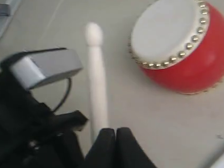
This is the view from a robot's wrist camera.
Prompt: does the red drum seen at (185,46) sit further than 500 mm away from the lens
Write 1 for yes and 0 for no.
Response: 0

Prompt: What is the depth value of the spot at (205,22), in millimetres? Tell me briefly.
Response: It's roughly 308 mm from the lens.

Prompt: What is the distance between the camera and the spot at (198,74), in millimetres? Tell me briefly.
Response: Depth: 330 mm.

Prompt: Along the viewing direction, how far away is the spot at (145,137), in millimetres? Tell me briefly.
Response: Depth: 418 mm.

Prompt: What is the distance between the camera and the spot at (56,157), in millimetres? Tell me briefly.
Response: That's 245 mm.

Prompt: Give me the depth of the spot at (223,158). (in millimetres) Tell me briefly.
Response: Depth: 318 mm.

Prompt: the camera and the spot at (3,153) more than 600 mm apart? Write 1 for yes and 0 for no.
Response: 0

